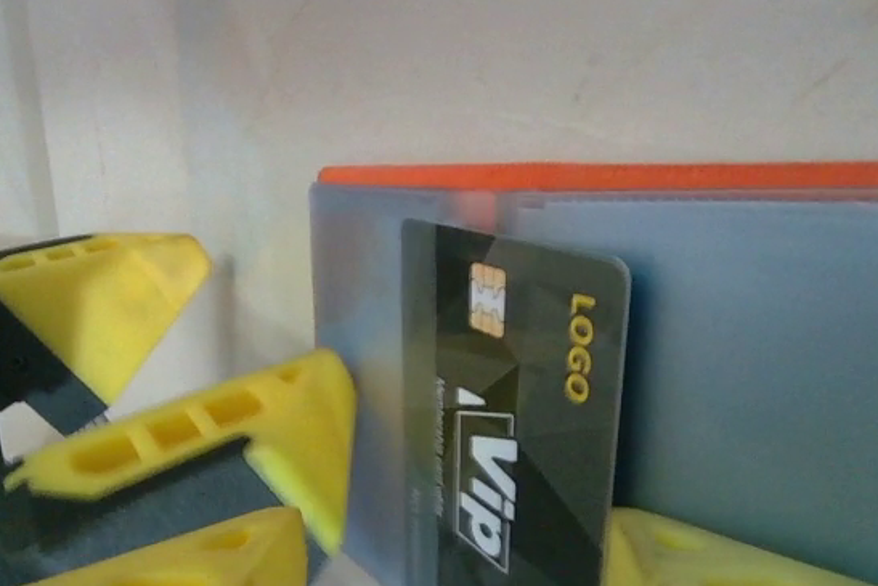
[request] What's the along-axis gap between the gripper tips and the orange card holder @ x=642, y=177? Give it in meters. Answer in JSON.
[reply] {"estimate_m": 0.020}
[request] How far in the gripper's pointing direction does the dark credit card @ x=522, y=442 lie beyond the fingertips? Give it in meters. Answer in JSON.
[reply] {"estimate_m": 0.012}
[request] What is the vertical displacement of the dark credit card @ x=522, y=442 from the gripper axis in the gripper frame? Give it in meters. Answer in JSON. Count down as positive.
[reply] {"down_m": -0.009}
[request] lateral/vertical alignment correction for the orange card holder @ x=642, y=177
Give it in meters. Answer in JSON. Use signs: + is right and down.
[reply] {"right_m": 0.026, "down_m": -0.049}
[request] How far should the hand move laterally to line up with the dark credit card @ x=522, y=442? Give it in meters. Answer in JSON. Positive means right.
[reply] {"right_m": 0.011}
